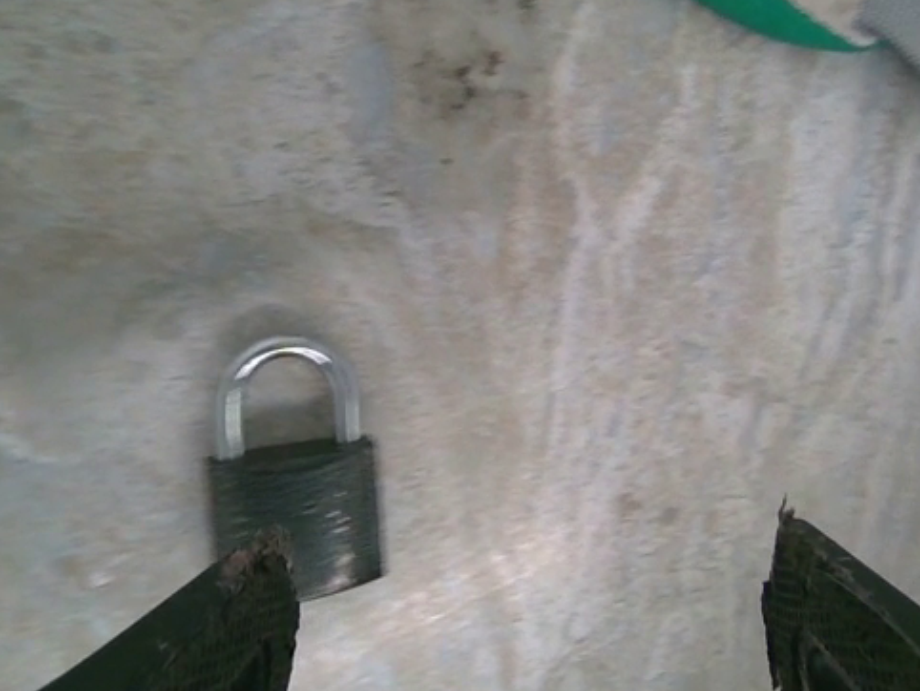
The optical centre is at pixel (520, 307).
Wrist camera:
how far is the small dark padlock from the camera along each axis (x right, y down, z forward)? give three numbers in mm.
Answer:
(-39, 35, 142)
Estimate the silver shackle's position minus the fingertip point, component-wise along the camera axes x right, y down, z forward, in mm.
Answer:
(-58, -12, 49)
